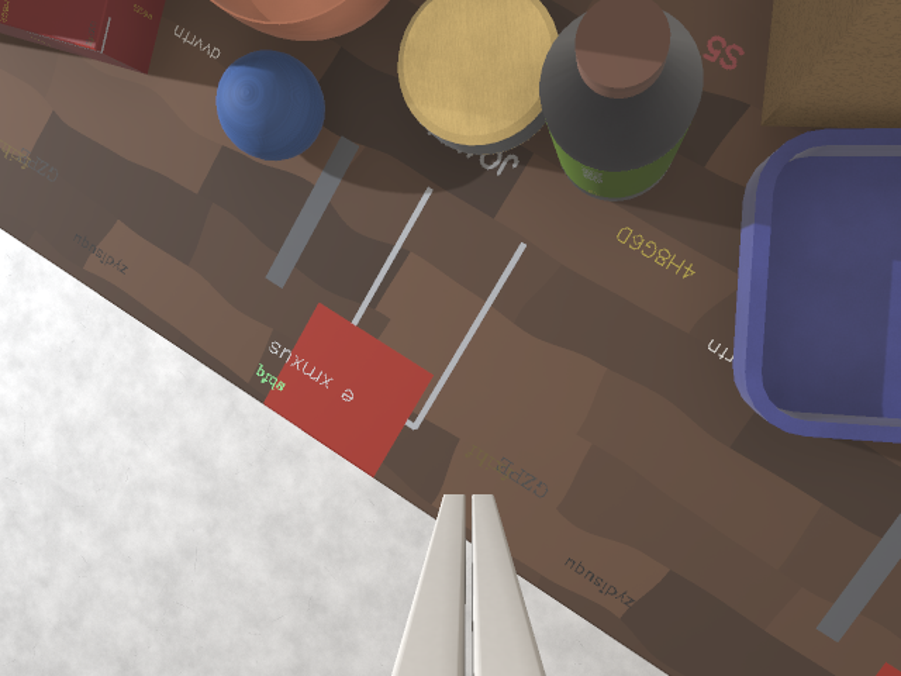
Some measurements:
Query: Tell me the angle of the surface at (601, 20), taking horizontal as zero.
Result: around 0°
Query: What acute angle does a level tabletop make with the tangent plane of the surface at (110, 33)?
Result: around 90°
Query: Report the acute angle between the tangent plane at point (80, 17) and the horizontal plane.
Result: around 0°
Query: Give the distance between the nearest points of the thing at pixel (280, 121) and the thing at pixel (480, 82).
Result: around 4.5 centimetres
